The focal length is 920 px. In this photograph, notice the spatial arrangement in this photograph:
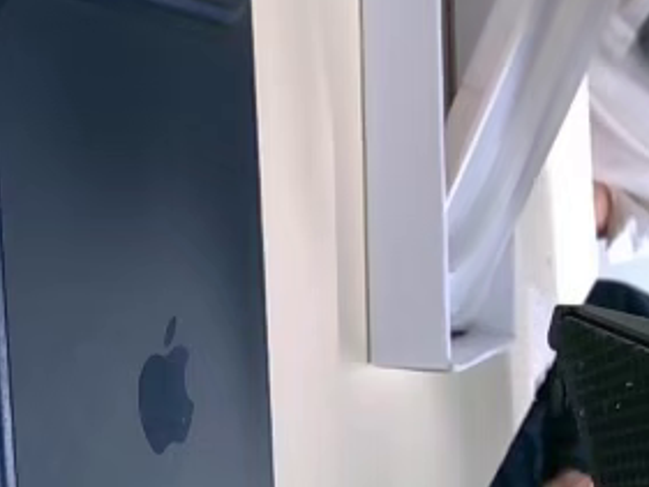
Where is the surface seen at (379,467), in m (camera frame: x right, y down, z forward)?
(0.015, 0.064, 0.267)

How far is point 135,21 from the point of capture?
0.124 metres

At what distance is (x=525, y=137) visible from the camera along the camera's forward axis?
305 millimetres

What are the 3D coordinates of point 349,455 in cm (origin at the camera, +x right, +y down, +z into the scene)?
(0.6, 5.6, 24.5)

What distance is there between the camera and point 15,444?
9.8 centimetres

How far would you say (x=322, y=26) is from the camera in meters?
0.227

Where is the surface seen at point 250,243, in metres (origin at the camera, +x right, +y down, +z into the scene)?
(-0.013, 0.000, 0.161)

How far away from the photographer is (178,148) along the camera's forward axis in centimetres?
13.7

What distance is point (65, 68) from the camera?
0.109 m

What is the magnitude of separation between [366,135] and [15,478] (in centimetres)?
17.3

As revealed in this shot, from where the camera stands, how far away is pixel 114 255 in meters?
0.118

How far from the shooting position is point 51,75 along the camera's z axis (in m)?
0.106

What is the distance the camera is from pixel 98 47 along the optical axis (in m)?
0.115

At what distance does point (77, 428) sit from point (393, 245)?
0.155 m

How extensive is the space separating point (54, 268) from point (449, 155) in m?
0.177

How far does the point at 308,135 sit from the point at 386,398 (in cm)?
9.3
